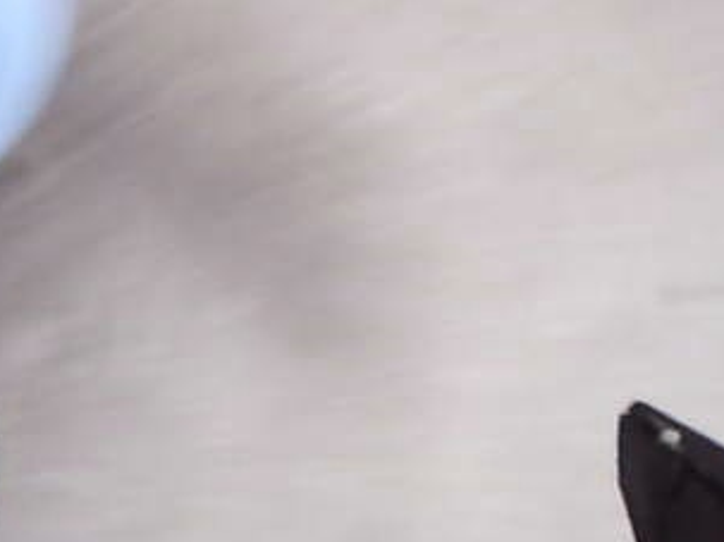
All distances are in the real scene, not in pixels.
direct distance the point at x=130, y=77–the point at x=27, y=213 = 4 centimeters
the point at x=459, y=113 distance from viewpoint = 25 centimeters
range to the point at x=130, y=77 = 23 centimeters
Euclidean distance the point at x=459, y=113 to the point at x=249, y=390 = 8 centimeters
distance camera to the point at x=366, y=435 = 24 centimeters
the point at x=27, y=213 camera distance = 22 centimeters
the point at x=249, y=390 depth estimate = 23 centimeters
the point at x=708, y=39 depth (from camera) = 28 centimeters
